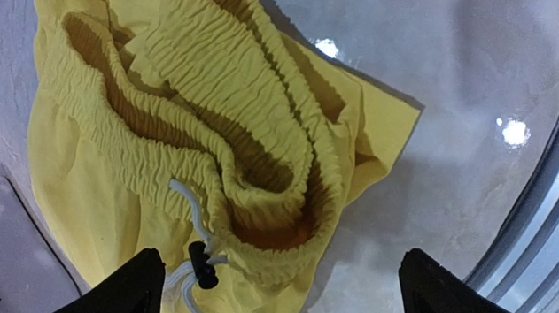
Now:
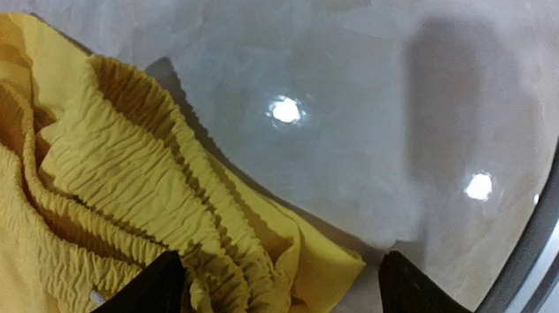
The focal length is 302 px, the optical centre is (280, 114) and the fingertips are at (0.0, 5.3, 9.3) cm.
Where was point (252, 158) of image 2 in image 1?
[342, 43]
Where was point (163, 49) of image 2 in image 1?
out of view
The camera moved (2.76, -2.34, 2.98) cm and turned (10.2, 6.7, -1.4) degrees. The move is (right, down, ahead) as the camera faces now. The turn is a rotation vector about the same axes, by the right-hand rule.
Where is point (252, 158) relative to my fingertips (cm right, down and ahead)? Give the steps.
Same point in image 1: (342, 43)
Lens distortion: small
Corrected for the turn = (342, 43) rotated by (-10.2, -6.7, 1.4) degrees = (306, 100)
Disparity in y = 100 - 158 = -58 px
Pixels from centre = 100 - 114 = -14 px
Depth = (focal length * move down - pixels from centre * move ahead) / disparity = (302 * (-2.34) - (-14) * 2.98) / (-58) = (-706.68 - (-41.72)) / (-58) = -664.96 / (-58) = 11.5 cm
Right of the camera = (x - centre x) * depth / focal length = (252 - 280) * 11.5 / 302 = -1.1 cm
Down from the camera = (y - centre y) * depth / focal length = (158 - 114) * 11.5 / 302 = 1.7 cm
Offset = (right, down, depth) - fingertips = (-1.1, 1.7, 11.5) - (0.0, 5.3, 9.3) = (-1.1, -3.6, 2.2) cm
Between the fingers? no
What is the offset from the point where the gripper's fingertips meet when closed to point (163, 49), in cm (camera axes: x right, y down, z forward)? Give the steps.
Same point in image 1: out of view, so can't triangulate
Estimated depth ≈ 11.6 cm
Right of the camera ≈ -4.8 cm
Down from the camera ≈ -2.7 cm
Offset = (right, down, depth) - fingertips = (-4.8, -2.7, 11.6) - (0.0, 5.3, 9.3) = (-4.8, -8.0, 2.3) cm
Between the fingers? no
